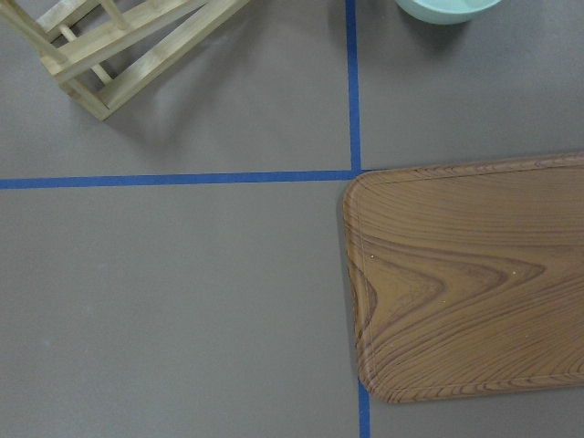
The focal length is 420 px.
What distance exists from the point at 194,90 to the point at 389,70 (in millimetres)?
199

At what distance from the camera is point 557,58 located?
16.86 inches

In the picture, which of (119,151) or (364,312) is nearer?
(364,312)

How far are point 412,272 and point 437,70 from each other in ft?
0.677

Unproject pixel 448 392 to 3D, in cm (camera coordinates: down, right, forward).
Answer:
(15.7, 14.3, 38.8)

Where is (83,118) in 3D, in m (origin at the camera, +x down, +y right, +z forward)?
(-0.105, -0.212, 0.431)

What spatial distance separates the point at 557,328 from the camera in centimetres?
39.3

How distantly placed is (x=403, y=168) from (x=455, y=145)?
60 mm

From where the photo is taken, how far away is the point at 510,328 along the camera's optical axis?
0.393 metres

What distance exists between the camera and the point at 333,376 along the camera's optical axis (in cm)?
40.2

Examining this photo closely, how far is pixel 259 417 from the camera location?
399 millimetres

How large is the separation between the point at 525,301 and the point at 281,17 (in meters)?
0.368

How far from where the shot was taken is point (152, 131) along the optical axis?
16.89 inches

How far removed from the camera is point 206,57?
0.436 meters

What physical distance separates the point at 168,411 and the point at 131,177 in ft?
0.751

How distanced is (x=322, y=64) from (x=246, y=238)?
0.635 ft

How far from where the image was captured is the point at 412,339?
0.392 meters

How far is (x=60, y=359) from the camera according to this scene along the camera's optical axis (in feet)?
1.337

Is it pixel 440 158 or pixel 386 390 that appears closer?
pixel 386 390

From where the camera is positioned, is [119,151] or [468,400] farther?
[119,151]

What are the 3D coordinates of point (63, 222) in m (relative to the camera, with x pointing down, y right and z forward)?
(0.001, -0.227, 0.421)
